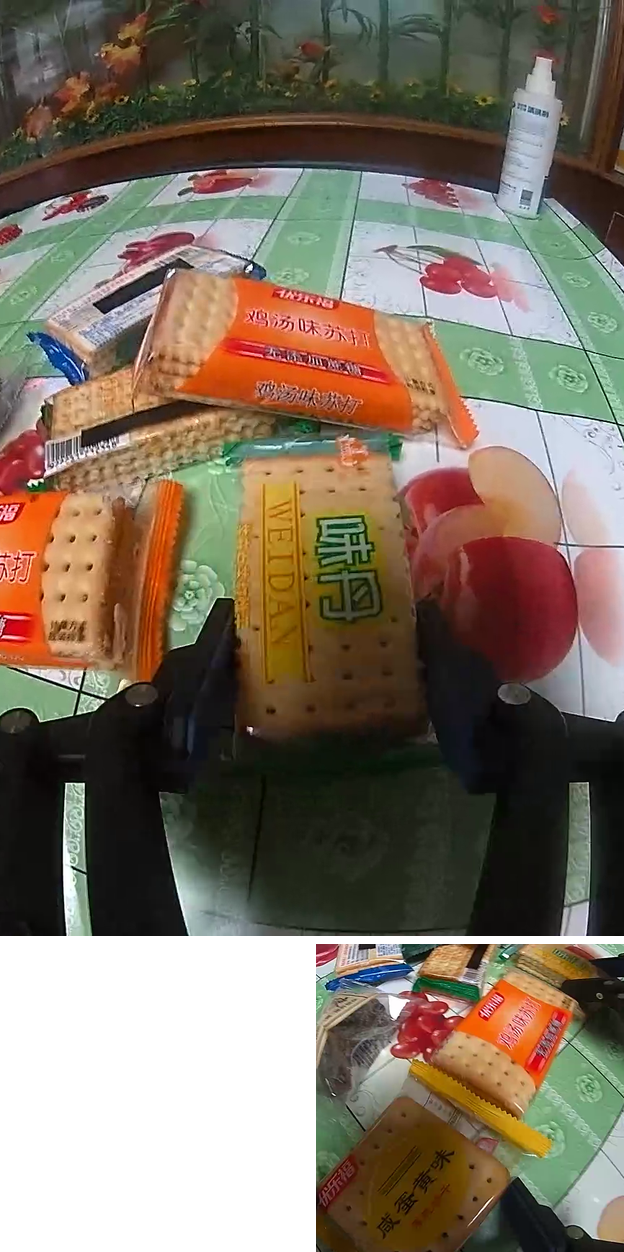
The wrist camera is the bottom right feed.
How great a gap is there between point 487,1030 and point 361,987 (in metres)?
0.11

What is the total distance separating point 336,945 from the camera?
0.703 feet

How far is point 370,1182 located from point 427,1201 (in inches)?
1.03

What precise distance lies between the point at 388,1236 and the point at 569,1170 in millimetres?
99

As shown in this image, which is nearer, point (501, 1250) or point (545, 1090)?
point (501, 1250)

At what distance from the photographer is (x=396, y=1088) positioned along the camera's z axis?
0.459ft

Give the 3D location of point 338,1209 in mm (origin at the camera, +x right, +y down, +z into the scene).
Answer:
(-56, 50, 92)

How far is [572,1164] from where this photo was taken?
131 millimetres

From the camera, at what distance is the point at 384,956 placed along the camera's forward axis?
16.7 centimetres

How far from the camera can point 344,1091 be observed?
12.1cm

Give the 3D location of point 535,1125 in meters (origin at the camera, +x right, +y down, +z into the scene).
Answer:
(0.038, 0.015, 0.138)

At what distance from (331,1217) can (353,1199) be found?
0.01 m

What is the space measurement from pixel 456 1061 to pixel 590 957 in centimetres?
23.8

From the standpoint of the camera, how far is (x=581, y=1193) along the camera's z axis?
124 millimetres

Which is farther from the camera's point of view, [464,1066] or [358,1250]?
[464,1066]

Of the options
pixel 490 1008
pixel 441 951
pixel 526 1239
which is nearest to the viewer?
pixel 526 1239

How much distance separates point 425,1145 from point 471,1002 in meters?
0.11

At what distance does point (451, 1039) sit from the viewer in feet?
0.44

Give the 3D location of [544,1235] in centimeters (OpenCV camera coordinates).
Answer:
(2.8, 4.5, 7.5)

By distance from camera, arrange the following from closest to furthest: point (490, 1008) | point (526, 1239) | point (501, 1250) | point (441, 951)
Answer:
point (526, 1239) → point (501, 1250) → point (490, 1008) → point (441, 951)

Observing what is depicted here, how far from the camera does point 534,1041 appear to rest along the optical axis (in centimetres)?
13.8

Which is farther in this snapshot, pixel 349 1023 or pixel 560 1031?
pixel 560 1031

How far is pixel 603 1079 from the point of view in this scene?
0.16m
